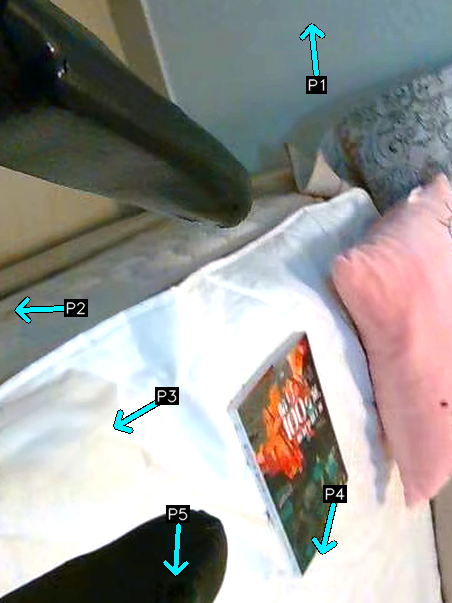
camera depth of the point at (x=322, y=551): 47.7 cm.
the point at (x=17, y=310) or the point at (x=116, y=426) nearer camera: The point at (x=116, y=426).
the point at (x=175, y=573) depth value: 7.9 cm.
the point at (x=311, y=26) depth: 87.2 cm.
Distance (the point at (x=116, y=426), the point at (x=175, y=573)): 24.1 cm.
